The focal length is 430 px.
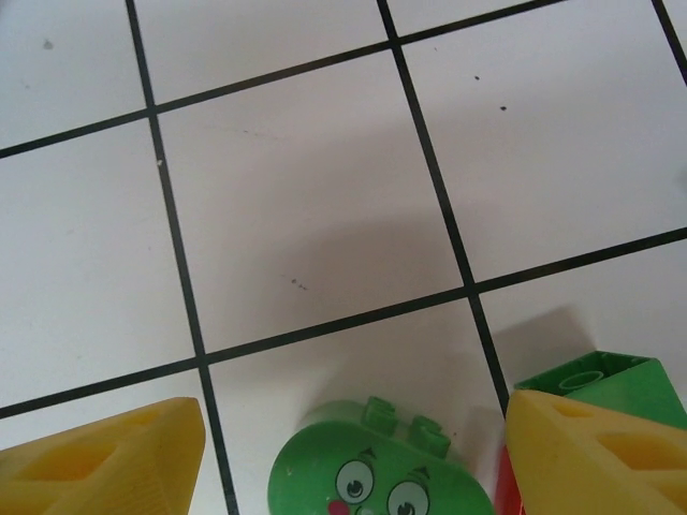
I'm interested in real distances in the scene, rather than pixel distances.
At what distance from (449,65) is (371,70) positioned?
0.097 feet

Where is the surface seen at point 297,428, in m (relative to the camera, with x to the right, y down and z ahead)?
(-0.016, 0.058, 0.147)

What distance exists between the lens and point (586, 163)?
0.154 metres

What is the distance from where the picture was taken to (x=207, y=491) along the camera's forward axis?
0.479 feet

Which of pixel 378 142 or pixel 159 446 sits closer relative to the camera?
pixel 159 446

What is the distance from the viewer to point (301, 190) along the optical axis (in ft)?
0.521

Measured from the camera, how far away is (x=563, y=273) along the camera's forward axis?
5.86 inches

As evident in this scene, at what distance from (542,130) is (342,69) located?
3.11 inches

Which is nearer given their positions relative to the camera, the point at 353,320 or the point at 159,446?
the point at 159,446

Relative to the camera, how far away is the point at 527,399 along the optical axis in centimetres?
8.4

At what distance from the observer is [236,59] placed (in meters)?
0.168

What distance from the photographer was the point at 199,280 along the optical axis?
15.7 centimetres

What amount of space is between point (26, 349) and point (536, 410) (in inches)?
6.83

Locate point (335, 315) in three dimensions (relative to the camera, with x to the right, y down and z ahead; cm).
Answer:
(-0.3, 1.9, 15.2)

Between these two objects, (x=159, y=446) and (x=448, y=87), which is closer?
(x=159, y=446)

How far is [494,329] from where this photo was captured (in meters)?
0.148

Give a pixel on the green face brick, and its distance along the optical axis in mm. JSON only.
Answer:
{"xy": [370, 476], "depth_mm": 116}

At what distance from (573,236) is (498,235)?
0.026 metres
